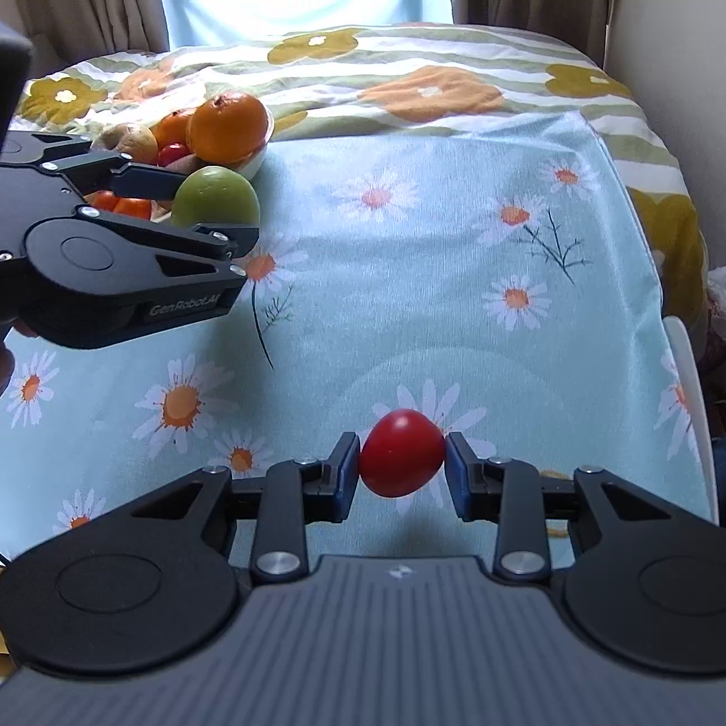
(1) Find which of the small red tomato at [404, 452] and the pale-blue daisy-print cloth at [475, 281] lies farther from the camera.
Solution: the pale-blue daisy-print cloth
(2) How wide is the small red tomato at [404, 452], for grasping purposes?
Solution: 26 millimeters
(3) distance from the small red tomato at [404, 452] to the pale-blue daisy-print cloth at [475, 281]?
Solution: 140 millimeters
